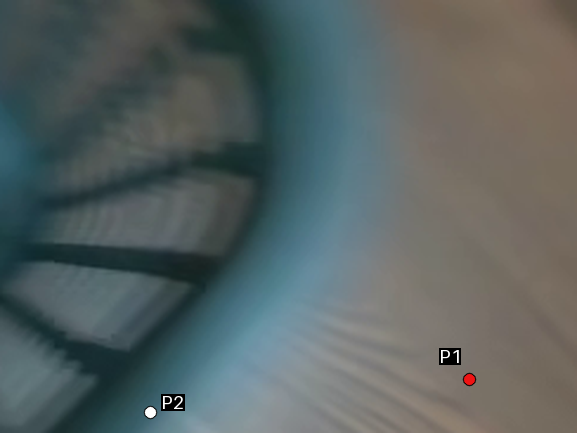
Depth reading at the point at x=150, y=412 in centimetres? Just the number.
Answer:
17.0
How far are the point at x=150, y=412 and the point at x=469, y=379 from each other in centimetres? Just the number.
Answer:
40.4
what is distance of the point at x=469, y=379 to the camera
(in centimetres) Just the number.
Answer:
54.0
